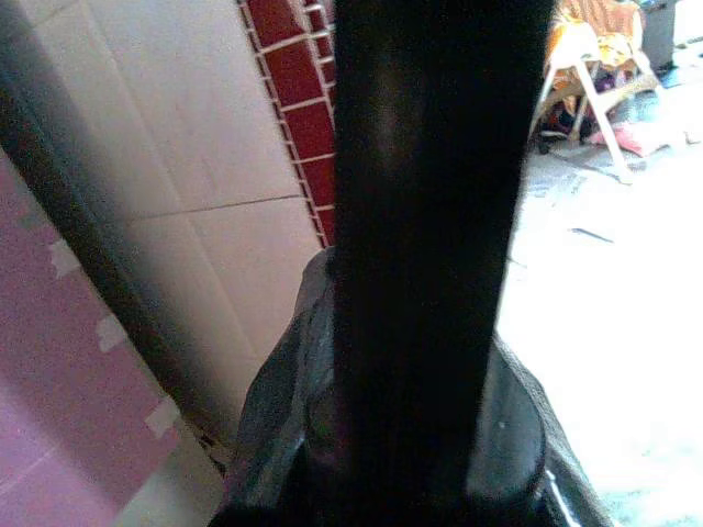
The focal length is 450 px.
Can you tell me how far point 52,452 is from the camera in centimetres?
49.2

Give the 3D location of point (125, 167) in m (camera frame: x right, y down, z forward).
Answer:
(-0.298, -0.125, 0.583)

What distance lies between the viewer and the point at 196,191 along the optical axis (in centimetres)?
54.7

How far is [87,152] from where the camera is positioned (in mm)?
599

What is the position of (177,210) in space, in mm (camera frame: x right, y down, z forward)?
(-229, -69, 583)

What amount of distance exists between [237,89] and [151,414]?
0.441 m

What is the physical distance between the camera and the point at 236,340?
677 millimetres

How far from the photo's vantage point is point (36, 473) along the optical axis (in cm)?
47.7

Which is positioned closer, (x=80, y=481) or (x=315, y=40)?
(x=315, y=40)

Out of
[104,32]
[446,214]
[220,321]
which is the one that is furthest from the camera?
[220,321]

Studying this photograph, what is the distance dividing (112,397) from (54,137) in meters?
0.362

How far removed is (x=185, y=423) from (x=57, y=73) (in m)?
0.494

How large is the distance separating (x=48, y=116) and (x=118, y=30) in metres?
0.204

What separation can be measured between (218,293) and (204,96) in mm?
280

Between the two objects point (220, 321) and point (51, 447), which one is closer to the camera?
point (51, 447)

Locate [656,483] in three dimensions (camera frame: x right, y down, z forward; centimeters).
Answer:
(55.9, 40.7, 82.1)

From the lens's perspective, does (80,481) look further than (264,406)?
Yes

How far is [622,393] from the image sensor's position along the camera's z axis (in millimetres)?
991

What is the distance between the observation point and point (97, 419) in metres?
0.540

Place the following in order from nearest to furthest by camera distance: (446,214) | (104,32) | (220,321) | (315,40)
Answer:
1. (446,214)
2. (315,40)
3. (104,32)
4. (220,321)

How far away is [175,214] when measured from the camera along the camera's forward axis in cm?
58.9

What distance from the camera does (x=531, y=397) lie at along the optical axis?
2.62 inches

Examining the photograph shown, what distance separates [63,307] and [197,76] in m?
0.312
